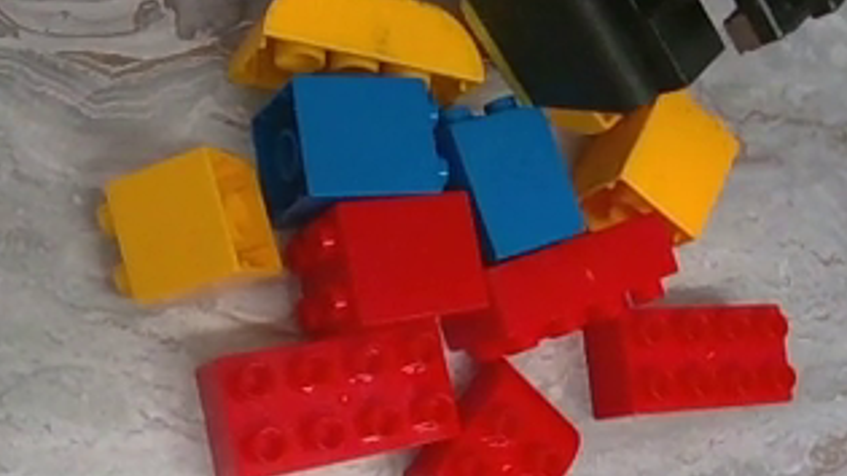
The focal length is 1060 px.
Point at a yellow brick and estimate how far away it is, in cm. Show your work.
Position in the image: (186, 216)
Edge pixels: (119, 243), (262, 204)
Size in the image = sqrt((262 - 119)^2 + (243 - 204)^2) = 148 px
Physical size ≈ 3.8 cm
Distance from the camera = focal length * physical size / size in the image = 1060 * 3.8 / 148 = 27.2 cm
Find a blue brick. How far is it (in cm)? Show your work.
Position in the image: (342, 135)
Edge pixels: (333, 77), (360, 198)
Size in the image = sqrt((360 - 333)^2 + (198 - 77)^2) = 124 px
Physical size ≈ 3.2 cm
Distance from the camera = focal length * physical size / size in the image = 1060 * 3.2 / 124 = 27.4 cm
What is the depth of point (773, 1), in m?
0.235
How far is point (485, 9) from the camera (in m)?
0.279
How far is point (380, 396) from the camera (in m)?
0.273
